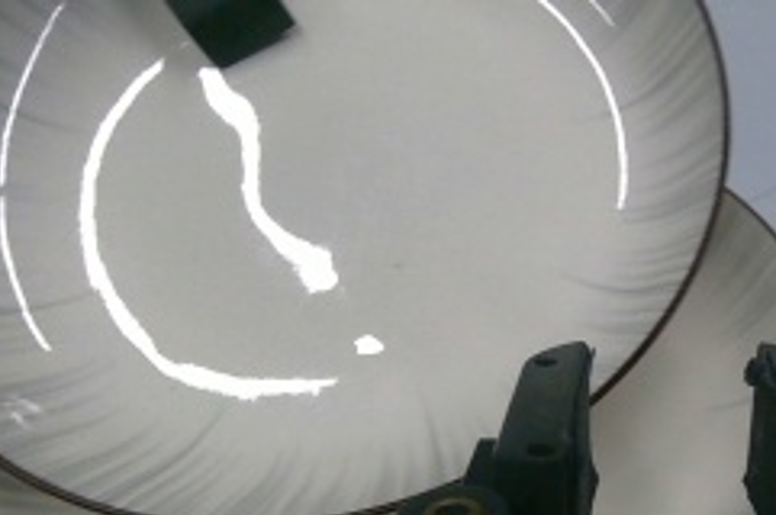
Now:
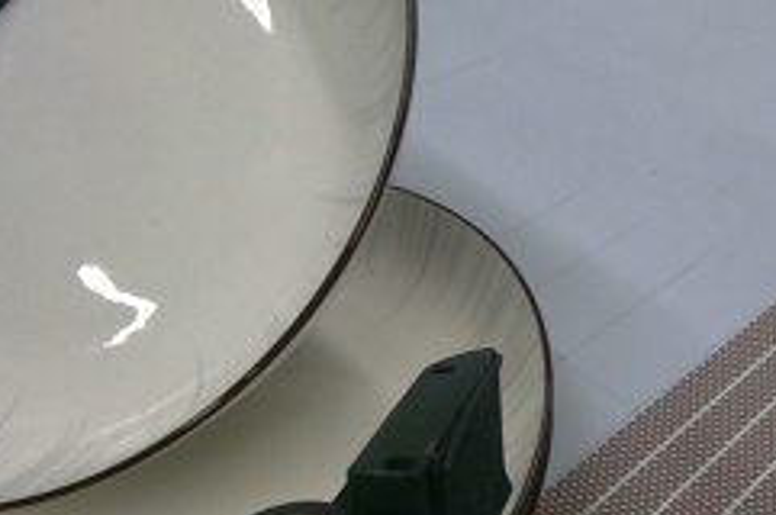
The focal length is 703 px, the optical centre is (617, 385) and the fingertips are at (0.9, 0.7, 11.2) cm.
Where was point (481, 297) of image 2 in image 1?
[743, 289]
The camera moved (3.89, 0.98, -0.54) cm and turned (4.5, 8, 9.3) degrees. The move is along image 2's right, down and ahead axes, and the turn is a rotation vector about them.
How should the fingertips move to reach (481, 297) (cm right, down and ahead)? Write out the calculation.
Match in image 1: (743, 289)
Lens distortion: small
With the camera's turn undone = (743, 289) rotated by (-4.5, -8, -9.3) degrees = (631, 335)
Shift in x = 631 - 481 = 150 px
Pixels from centre = 631 - 617 = 14 px
Depth = (focal length × move right - pixels from centre × move ahead) / shift = (703 × 3.89 - 14 × (-0.54)) / 150 = (2734.67 - (-7.56)) / 150 = 2742.23 / 150 = 18.3 cm
Right of the camera = (x - centre x) × depth / focal length = (481 - 617) × 18.3 / 703 = -3.5 cm
Down from the camera = (y - centre y) × depth / focal length = (297 - 385) × 18.3 / 703 = -2.3 cm
Offset = (right, down, depth) - fingertips = (-3.5, -2.3, 18.3) - (0.9, 0.7, 11.2) = (-4.4, -3.0, 7.1) cm
Between the fingers? no
